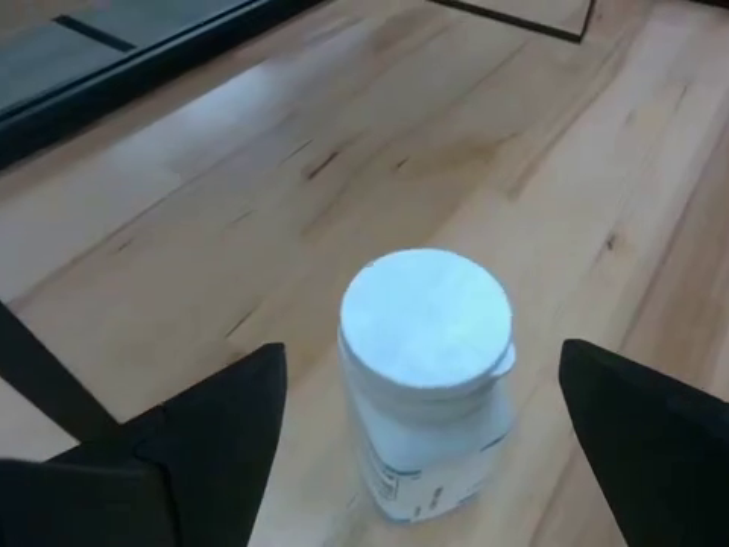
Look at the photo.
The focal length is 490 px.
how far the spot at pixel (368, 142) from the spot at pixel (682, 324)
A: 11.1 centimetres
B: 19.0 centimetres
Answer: B
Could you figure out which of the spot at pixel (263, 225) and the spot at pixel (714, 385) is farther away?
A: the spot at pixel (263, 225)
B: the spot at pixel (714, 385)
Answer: A
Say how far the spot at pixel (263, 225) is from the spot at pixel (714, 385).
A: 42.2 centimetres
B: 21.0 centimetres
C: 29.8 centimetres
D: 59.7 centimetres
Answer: B
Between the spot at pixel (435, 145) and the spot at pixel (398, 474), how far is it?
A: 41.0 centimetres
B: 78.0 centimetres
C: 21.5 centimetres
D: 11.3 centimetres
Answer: C
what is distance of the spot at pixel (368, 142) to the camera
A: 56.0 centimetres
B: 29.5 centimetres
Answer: B
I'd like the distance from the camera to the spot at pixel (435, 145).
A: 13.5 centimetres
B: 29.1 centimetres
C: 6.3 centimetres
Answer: B
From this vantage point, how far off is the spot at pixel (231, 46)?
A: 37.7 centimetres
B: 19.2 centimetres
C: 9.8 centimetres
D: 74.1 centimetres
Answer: A
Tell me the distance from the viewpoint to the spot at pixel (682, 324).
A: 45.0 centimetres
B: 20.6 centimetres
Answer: B
